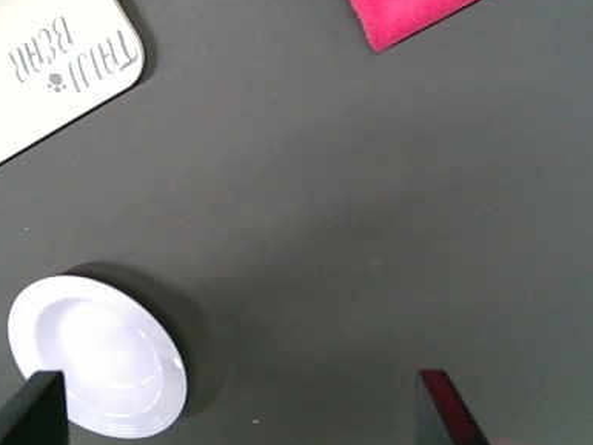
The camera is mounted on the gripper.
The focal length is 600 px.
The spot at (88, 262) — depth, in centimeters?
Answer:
64.5 centimeters
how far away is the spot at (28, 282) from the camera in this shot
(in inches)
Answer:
27.0 inches
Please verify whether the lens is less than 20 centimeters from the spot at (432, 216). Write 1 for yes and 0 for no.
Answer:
0
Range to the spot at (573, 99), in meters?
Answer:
0.446 meters
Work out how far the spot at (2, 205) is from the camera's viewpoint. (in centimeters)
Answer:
64.0 centimeters
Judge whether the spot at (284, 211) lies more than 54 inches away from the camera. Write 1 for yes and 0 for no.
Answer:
0
